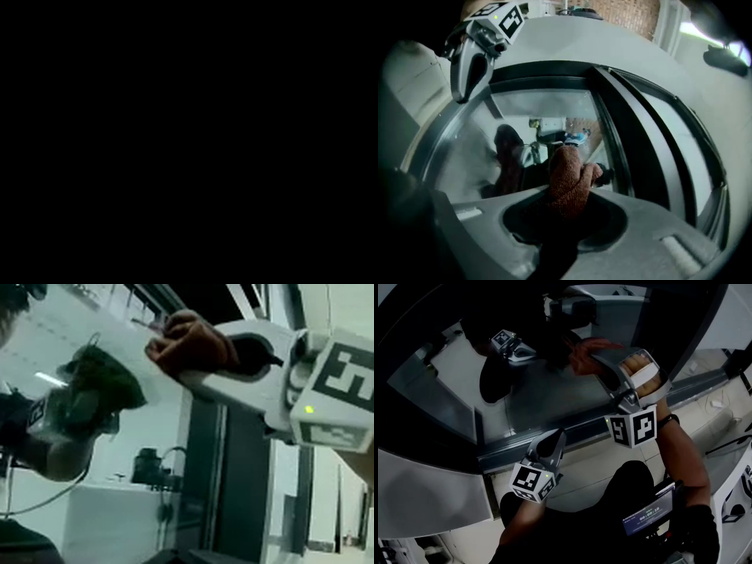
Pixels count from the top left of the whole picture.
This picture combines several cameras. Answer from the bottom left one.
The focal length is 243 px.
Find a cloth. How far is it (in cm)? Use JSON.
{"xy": [189, 344], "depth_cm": 21.6}
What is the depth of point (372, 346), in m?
0.154
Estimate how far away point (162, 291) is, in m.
0.346
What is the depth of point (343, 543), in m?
2.419
